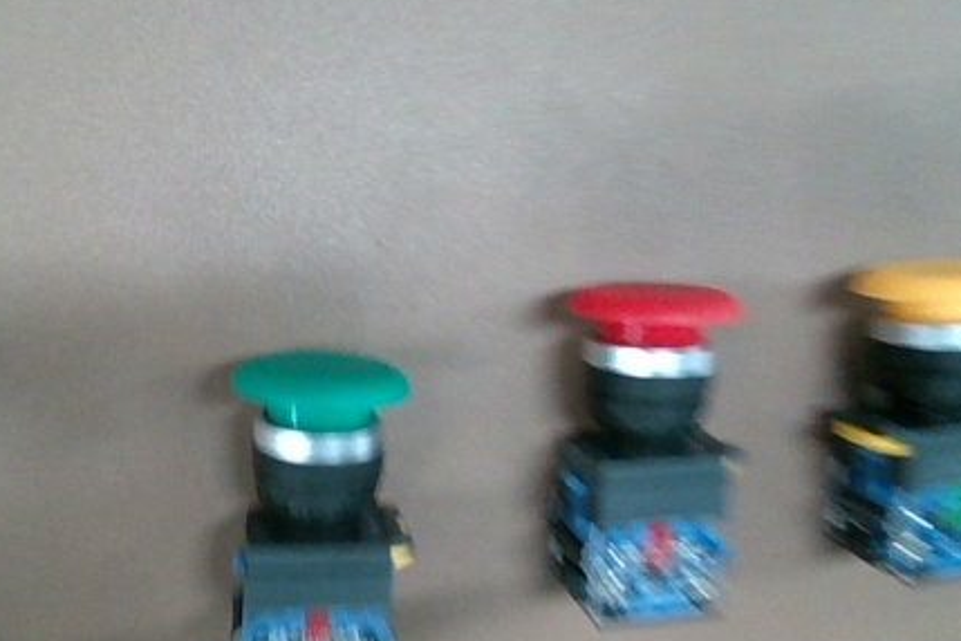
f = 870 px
Question: In the horizontal range covered by the red-capped button seen at (635,314) and the green-capped button seen at (305,391), is the green-capped button seen at (305,391) at the left or right end? Return JSON.
Answer: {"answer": "left"}

Question: Held up as a printed transparency and seen from its reverse side, which side of the green-capped button seen at (305,391) would the red-capped button seen at (635,314) be on, left or right? Return JSON.
Answer: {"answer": "left"}

